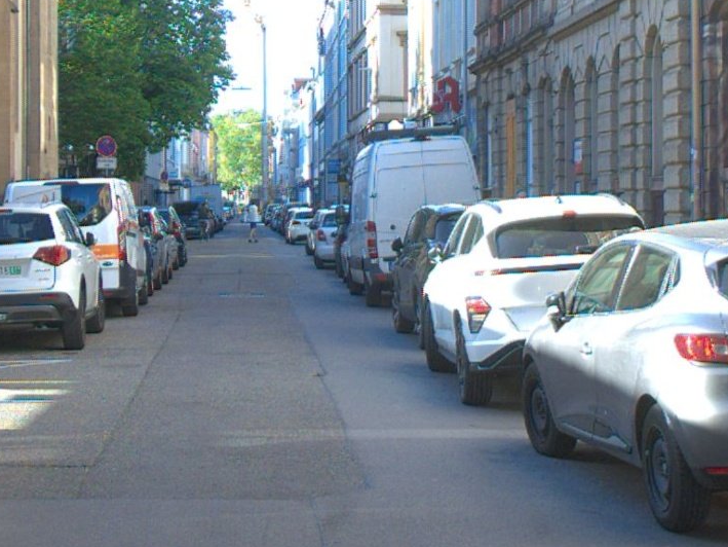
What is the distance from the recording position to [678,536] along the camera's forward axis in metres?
8.10

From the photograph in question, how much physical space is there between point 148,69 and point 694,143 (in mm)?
46872

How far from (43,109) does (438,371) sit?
35.1 metres

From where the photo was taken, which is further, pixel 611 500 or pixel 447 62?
pixel 447 62

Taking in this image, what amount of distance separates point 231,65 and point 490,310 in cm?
5578

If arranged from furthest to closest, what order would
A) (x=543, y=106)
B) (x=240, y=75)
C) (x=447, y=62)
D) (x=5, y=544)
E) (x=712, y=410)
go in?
(x=240, y=75) > (x=447, y=62) > (x=543, y=106) > (x=712, y=410) > (x=5, y=544)

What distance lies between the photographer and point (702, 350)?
812 cm

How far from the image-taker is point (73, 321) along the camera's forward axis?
18204 millimetres

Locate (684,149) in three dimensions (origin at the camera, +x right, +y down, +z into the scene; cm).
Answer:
(417, -155, 2184)

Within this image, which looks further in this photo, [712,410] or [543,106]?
[543,106]

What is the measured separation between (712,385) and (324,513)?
2011 millimetres

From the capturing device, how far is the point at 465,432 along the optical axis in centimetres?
1183

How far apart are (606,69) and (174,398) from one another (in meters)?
15.7

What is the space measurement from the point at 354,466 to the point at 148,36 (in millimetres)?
58440

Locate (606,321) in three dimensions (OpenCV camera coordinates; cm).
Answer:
(138, 26, 956)

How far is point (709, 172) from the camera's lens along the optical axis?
21498 mm

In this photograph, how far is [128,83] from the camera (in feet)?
185

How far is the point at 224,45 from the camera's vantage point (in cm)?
6789

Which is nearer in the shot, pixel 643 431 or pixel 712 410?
pixel 712 410

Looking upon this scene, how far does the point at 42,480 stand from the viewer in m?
9.29

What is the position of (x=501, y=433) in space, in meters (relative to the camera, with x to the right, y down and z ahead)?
(0.97, 1.08, 11.86)

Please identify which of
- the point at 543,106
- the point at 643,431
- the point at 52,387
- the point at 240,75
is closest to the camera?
the point at 643,431

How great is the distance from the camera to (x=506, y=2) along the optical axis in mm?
37591
